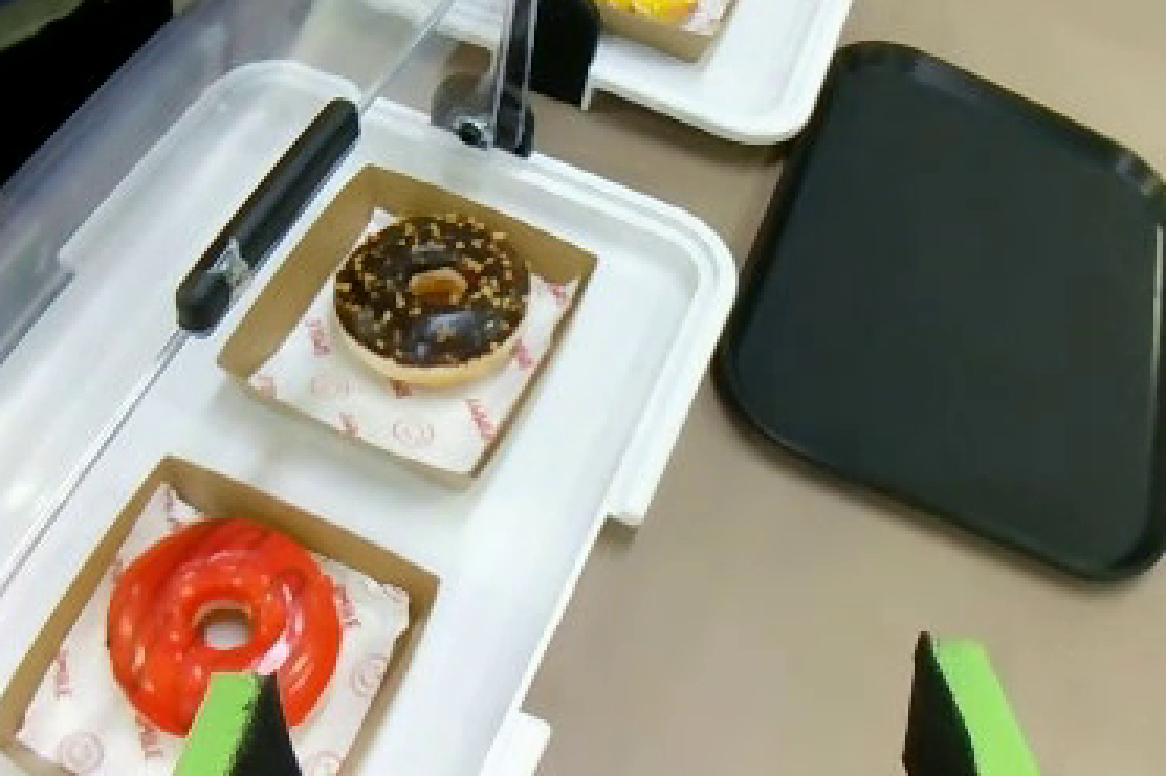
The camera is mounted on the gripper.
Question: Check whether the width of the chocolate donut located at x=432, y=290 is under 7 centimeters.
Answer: Nope

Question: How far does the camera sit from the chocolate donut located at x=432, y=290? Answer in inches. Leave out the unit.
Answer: 21.1

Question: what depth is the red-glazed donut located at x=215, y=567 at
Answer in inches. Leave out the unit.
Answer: 17.0

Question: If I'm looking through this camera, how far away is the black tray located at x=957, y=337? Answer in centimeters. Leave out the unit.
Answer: 59.2

